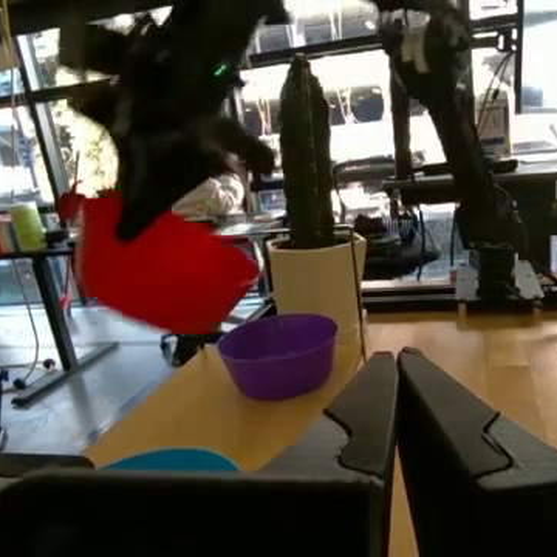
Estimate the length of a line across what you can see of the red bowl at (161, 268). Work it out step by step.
Actual span ≈ 8.3 cm
Opposite edges: (140, 322), (179, 216)
Apparent span = √((179 - 140)² + (322 - 216)²) = 113 px
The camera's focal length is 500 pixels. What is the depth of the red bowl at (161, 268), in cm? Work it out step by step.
Distance = focal length × actual span / apparent span = 500 × 8.3 / 113 = 36.7 cm
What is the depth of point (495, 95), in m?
1.437
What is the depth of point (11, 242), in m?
2.130
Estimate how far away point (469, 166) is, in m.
0.639
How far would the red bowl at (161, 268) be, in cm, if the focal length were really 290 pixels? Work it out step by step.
Distance = focal length × actual span / apparent span = 290 × 8.3 / 113 = 21.3 cm
